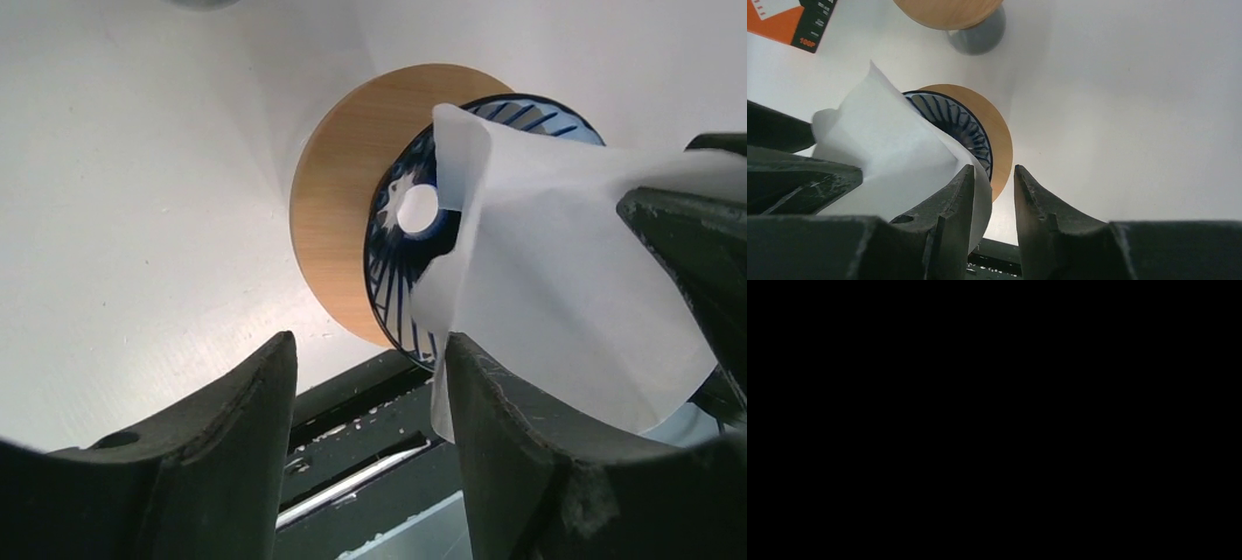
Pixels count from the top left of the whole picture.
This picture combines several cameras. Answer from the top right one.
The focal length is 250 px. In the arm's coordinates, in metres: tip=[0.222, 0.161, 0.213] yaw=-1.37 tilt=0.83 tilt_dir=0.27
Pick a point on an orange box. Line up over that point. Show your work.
Orange box: pixel (787, 23)
Going straight down, the gripper lands at: (995, 164)
Offset right in the image ≈ -0.274 m
Offset up in the image ≈ 0.154 m
Image right, in the arm's axes = (cos(yaw), sin(yaw)) = (cos(-1.37), sin(-1.37)) = (0.199, -0.980)
Image up, in the arm's axes = (-sin(yaw), cos(yaw)) = (0.980, 0.199)
Move = offset right · image right + offset up · image up = -0.274 · (0.199, -0.980) + 0.154 · (0.980, 0.199) = (0.096, 0.299) m
Goal = tip + move = (0.222, 0.161) + (0.096, 0.299) = (0.318, 0.460) m
Length of the move = √(0.096² + 0.299²) = 0.314 m
Lined up to begin with (within 0.02 m)? 0.314 ≥ 0.02, so no
